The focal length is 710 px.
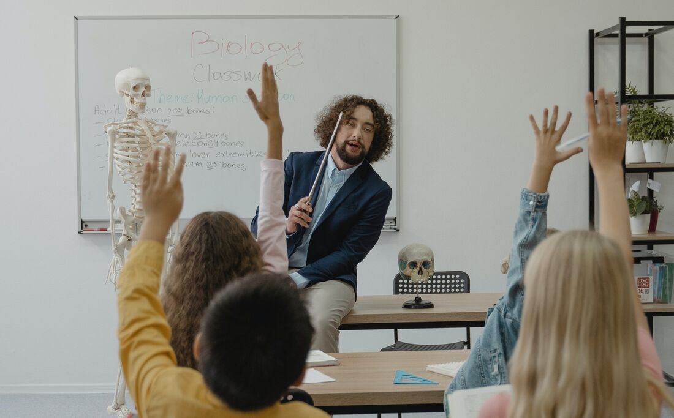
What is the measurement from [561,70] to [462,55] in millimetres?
616

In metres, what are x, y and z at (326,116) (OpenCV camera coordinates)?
(-0.06, -0.48, 3.69)

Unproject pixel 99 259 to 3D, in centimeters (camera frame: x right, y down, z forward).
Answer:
(-146, 31, 436)

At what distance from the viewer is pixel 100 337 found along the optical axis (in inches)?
172

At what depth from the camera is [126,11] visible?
4262 millimetres

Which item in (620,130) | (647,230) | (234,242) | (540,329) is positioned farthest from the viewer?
(647,230)

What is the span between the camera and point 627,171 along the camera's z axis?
14.0ft

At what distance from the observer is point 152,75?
426cm

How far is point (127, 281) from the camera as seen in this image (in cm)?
111

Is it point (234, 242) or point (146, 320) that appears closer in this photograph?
point (146, 320)

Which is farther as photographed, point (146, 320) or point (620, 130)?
point (620, 130)

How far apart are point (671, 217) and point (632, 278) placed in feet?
12.2

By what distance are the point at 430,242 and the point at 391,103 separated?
89cm

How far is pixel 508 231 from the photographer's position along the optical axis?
4.42 m

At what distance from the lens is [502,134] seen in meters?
4.36

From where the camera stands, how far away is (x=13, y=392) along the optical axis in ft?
14.3

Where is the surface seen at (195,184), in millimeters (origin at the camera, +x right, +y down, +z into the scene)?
(-864, -149, 4305)

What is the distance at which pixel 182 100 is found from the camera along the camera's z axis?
427cm

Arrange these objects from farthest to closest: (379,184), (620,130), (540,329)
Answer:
(379,184) → (620,130) → (540,329)

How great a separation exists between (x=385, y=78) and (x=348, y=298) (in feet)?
5.83

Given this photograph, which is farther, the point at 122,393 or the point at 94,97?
the point at 94,97

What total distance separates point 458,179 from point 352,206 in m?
1.35

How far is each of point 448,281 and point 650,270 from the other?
3.92 ft
